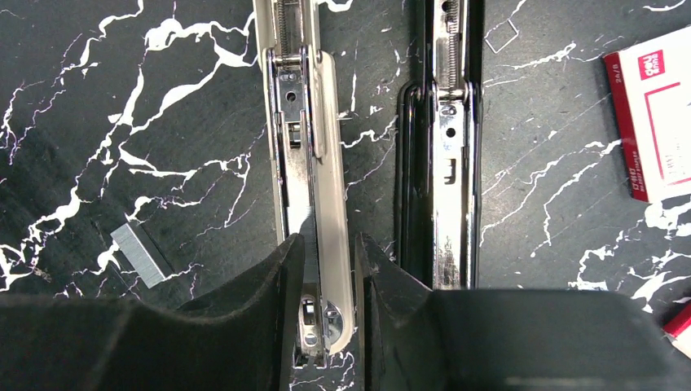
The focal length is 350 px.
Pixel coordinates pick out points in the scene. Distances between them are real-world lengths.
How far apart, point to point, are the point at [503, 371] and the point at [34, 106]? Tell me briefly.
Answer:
Roughly 242 mm.
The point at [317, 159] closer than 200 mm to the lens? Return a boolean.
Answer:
True
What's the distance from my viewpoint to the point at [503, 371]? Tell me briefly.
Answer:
Approximately 30 mm.
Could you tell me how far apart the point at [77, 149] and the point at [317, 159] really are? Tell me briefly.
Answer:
Just about 135 mm.
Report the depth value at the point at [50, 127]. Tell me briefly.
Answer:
Its depth is about 184 mm.
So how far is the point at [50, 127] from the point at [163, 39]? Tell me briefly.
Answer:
Approximately 79 mm.
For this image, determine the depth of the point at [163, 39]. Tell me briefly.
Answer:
Depth: 171 mm.
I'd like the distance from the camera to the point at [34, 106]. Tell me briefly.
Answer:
That's 183 mm.
